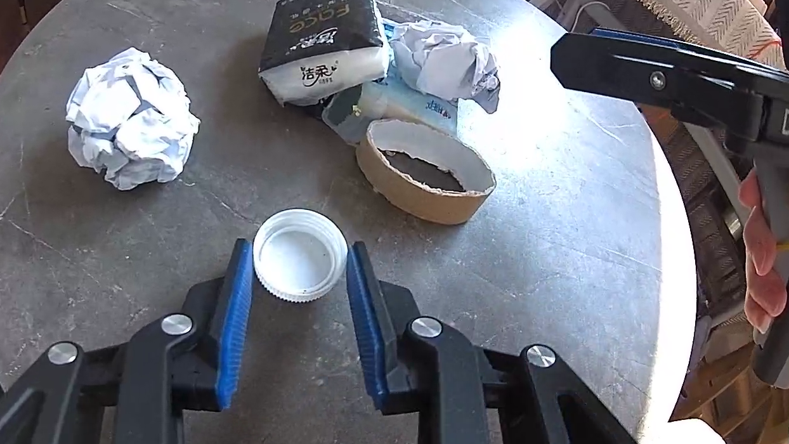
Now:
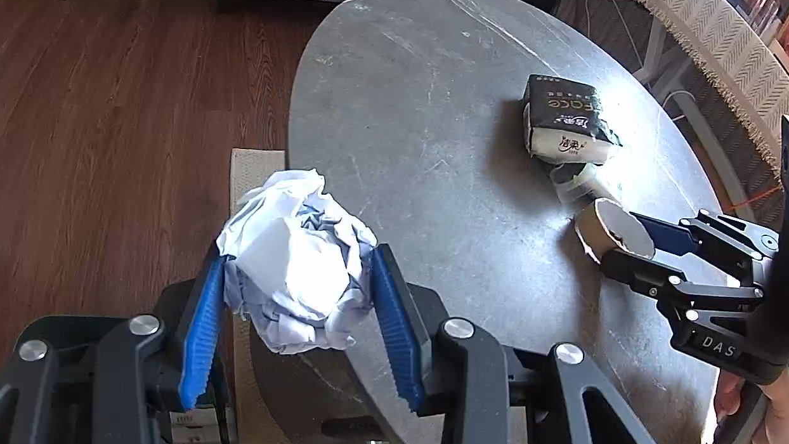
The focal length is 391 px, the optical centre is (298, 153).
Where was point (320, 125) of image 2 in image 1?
[3, 119]
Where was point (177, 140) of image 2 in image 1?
hidden
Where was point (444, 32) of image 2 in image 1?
out of view
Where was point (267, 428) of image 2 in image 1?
hidden
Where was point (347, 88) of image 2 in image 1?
[42, 74]
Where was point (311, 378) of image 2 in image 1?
hidden
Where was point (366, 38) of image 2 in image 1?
[86, 15]
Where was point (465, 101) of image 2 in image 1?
[182, 49]
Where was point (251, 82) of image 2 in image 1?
hidden
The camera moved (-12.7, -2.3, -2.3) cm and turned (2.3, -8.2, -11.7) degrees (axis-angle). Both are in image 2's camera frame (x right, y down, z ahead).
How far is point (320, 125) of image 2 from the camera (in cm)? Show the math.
Match in image 1: (3, 119)
Lens distortion: too large to triangulate
Depth: about 19.3 cm
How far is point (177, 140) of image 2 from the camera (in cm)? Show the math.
Match in image 1: hidden, so can't triangulate
Depth: about 80.8 cm
